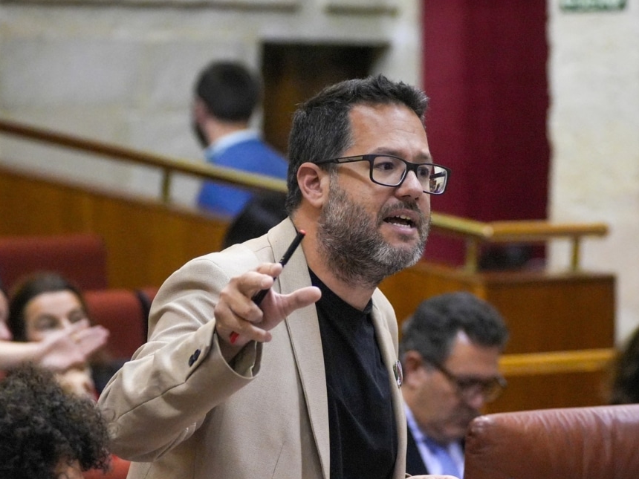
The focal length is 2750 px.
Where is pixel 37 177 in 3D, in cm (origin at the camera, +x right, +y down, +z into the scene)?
(-118, -26, 1150)

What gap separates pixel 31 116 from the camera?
1329 cm

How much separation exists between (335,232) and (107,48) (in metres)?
9.93

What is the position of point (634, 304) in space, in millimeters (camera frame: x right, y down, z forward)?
(1222, 251, 10624)

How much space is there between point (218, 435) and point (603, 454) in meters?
1.73

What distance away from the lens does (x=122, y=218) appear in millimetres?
11043

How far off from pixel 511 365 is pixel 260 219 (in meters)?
0.91

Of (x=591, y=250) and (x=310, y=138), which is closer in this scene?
(x=310, y=138)

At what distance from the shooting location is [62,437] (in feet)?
11.4

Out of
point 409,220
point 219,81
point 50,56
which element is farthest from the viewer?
point 50,56

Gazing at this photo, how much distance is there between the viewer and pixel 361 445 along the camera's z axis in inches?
148

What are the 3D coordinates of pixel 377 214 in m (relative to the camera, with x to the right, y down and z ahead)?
(0.08, -0.03, 3.71)

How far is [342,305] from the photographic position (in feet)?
12.5

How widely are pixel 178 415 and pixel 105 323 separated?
4846mm

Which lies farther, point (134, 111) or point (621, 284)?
point (134, 111)

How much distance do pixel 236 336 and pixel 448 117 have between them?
1074 cm

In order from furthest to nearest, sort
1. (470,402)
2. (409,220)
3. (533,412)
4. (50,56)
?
(50,56)
(470,402)
(533,412)
(409,220)

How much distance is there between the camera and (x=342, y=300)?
381 cm

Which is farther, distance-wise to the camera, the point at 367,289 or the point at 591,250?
the point at 591,250

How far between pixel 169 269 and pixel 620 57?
6.32ft

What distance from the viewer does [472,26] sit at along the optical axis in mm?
13768

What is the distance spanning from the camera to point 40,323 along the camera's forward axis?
6763mm

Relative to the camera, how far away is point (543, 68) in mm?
13775
